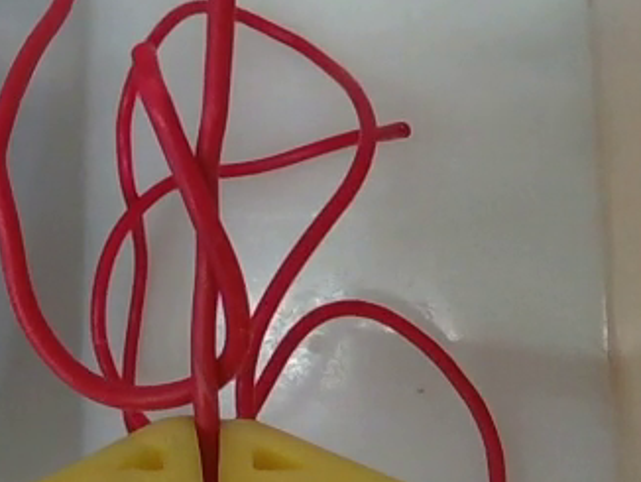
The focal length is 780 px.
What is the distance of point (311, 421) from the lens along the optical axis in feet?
0.481

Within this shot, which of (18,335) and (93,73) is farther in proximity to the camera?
(93,73)

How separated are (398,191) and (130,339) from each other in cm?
6.0

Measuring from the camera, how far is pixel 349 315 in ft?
0.477

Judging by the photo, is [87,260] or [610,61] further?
[87,260]

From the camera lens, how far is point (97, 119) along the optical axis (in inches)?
6.11

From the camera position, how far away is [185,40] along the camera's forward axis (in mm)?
152

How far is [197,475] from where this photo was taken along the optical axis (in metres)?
0.077

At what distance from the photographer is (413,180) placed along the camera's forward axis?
14.4 cm

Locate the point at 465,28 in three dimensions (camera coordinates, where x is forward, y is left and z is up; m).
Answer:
(0.142, -0.026, 0.038)

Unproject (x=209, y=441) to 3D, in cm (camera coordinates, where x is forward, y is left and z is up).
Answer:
(8.5, 1.2, -2.2)

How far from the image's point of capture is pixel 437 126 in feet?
0.468

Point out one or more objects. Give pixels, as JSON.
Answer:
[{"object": "red strand", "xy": [203, 183]}]

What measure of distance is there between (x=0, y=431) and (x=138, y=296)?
0.121 ft

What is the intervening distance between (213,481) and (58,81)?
0.319ft

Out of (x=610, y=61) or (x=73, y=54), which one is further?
(x=73, y=54)

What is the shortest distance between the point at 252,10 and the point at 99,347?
74 millimetres

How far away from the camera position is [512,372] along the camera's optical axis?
0.139 meters
